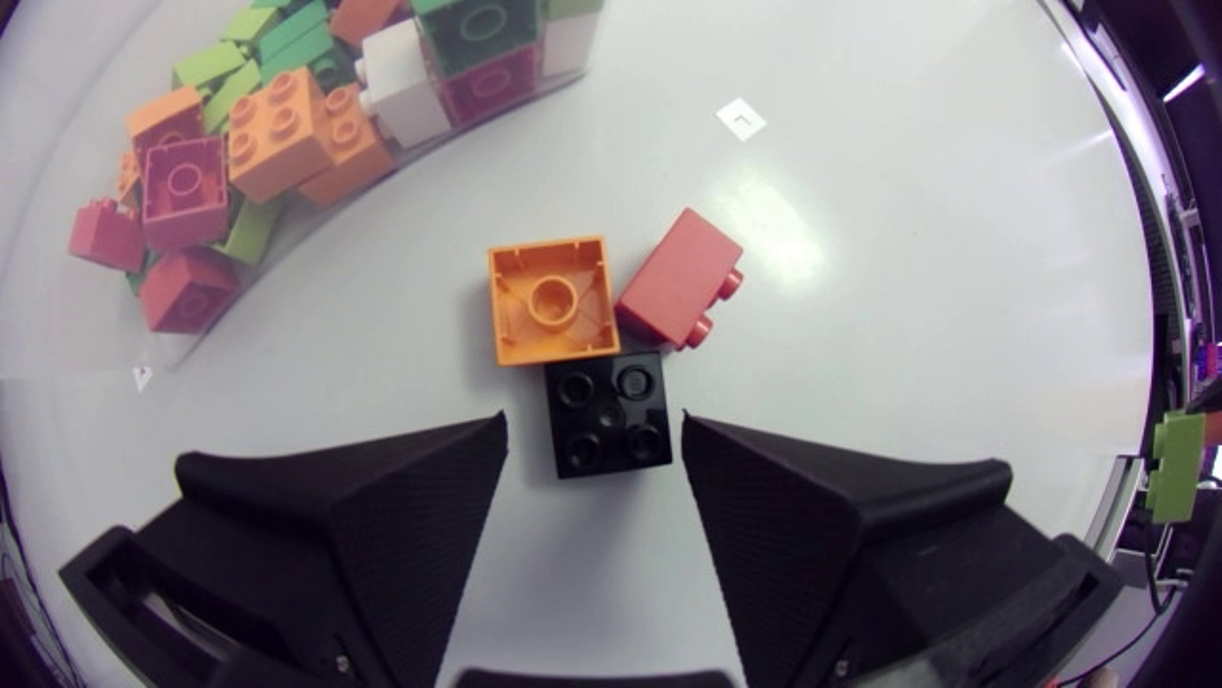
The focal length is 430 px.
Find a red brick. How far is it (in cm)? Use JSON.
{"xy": [678, 279], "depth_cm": 10.5}
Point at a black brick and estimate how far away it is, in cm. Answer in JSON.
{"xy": [608, 415], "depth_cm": 11.2}
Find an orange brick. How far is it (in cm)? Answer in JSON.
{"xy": [556, 301], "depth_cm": 11.7}
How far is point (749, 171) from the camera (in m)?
0.145
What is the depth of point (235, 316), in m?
0.128
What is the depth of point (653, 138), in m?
0.144
